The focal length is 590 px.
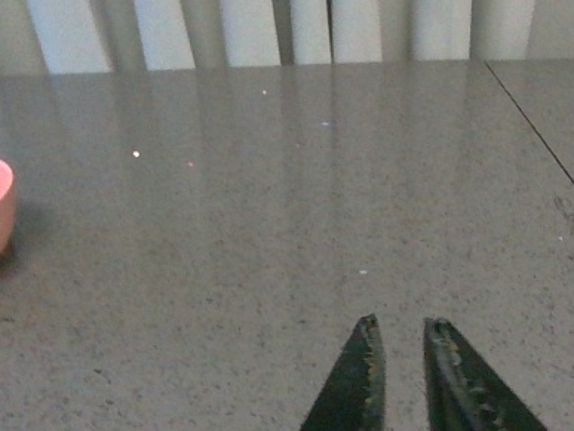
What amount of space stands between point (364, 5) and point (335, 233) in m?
0.387

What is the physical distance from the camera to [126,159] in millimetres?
538

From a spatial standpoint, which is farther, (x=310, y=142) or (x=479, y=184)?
(x=310, y=142)

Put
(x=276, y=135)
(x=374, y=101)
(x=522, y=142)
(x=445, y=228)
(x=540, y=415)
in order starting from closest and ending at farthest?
(x=540, y=415) → (x=445, y=228) → (x=522, y=142) → (x=276, y=135) → (x=374, y=101)

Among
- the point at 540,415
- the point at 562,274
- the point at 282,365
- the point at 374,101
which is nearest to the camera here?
the point at 540,415

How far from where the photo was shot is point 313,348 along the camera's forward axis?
1.054ft

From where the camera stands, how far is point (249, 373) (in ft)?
1.016

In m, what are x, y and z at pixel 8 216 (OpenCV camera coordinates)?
(-0.174, 0.001, 0.384)

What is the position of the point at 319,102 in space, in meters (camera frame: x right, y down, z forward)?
(0.035, -0.120, 0.627)

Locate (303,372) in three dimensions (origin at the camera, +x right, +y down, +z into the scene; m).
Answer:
(0.009, 0.081, 0.308)

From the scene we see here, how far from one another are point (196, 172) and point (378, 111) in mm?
206

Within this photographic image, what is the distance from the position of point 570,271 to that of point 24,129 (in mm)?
525

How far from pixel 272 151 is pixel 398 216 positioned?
15.4 cm

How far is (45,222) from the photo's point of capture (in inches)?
17.86

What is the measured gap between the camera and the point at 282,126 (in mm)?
580

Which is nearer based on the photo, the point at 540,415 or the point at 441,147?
the point at 540,415

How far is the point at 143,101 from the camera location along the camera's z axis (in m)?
0.658

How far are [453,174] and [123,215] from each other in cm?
26.3

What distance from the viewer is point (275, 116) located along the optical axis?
602 millimetres

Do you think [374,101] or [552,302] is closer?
[552,302]

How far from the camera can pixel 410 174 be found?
48.3cm

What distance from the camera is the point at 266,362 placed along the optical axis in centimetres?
31.6

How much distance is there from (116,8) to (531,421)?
2.489 ft
